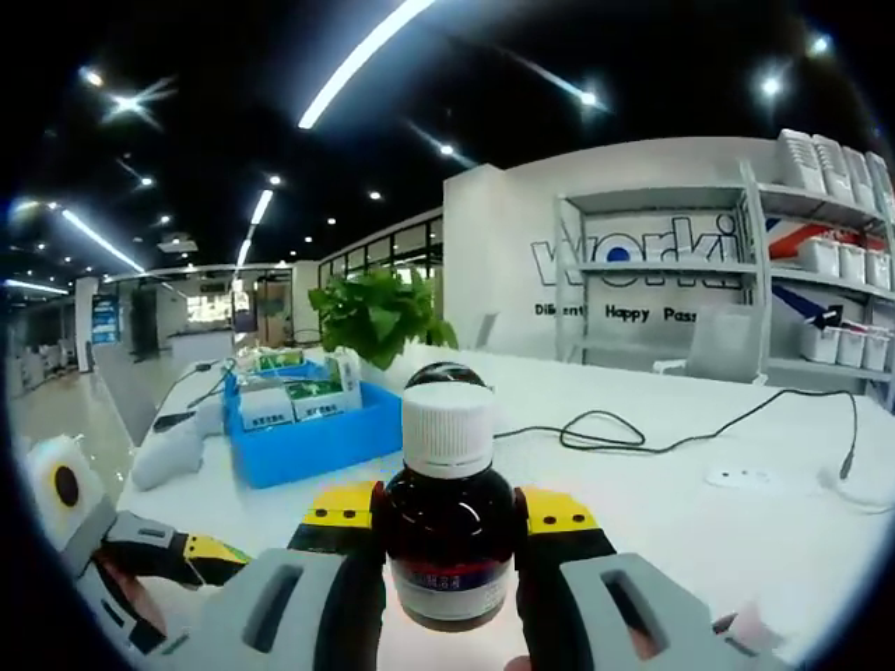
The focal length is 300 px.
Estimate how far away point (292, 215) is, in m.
4.275
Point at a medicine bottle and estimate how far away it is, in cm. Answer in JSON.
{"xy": [445, 516], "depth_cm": 7.7}
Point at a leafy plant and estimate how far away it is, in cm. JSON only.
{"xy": [371, 313], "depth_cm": 59.1}
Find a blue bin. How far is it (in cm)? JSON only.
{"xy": [287, 453], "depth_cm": 28.0}
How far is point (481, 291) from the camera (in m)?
3.031
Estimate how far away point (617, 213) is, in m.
2.120
